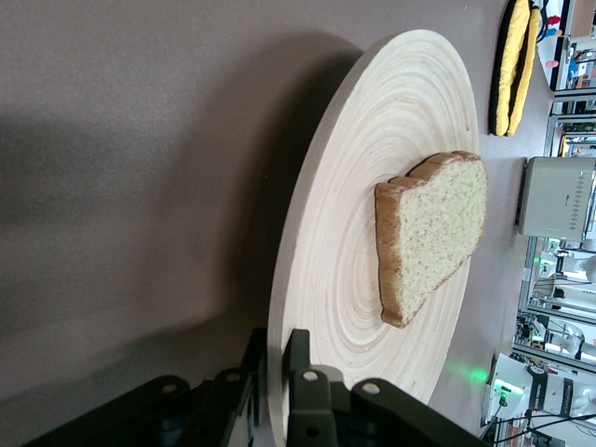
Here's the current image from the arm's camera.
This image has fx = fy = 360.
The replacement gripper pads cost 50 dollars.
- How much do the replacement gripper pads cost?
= 50 dollars
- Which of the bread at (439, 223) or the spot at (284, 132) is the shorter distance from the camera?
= spot at (284, 132)
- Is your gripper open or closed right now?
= Partly open
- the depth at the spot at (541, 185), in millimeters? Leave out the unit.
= 1082
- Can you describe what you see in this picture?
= A slice of bread sits on a round, pale wooden-looking plate on a table, with black gripper fingers at the plate's edge and equipment in the background.
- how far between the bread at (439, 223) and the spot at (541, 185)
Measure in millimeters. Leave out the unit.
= 1016
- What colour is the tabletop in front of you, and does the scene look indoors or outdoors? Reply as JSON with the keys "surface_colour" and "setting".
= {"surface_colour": "greyish brown", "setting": "indoors"}
